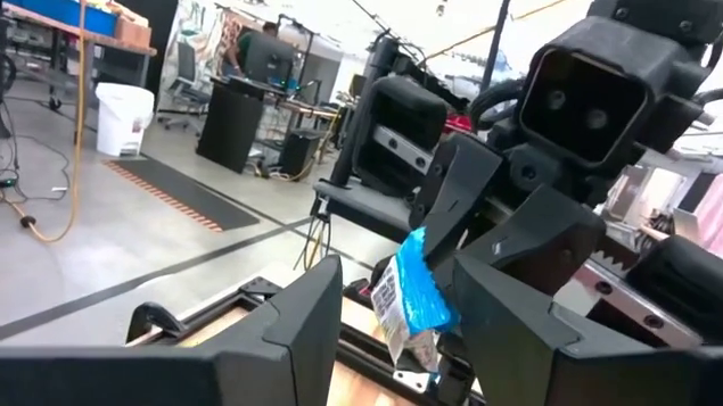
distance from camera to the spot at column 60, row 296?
~1652 millimeters.
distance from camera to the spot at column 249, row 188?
~3842 millimeters.
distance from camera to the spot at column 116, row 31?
~3474 millimeters.
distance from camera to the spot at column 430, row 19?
~4433 millimeters.
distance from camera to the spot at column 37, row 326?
~1465 millimeters.
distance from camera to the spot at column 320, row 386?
~78 millimeters.
